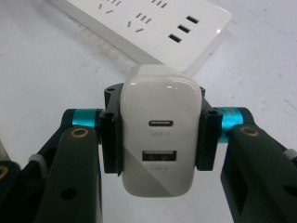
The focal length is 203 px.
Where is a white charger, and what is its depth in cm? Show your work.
Position in the image: (160, 135)
Opposite edges: (123, 131), (197, 131)
Apparent span = 197 - 123 = 74 px
Real span ≈ 3.4 cm
Distance from the camera = focal length × real span / apparent span = 203 × 3.4 / 74 = 9.3 cm
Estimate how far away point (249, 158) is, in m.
0.06
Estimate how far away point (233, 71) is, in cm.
20.4
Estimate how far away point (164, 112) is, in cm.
8.8
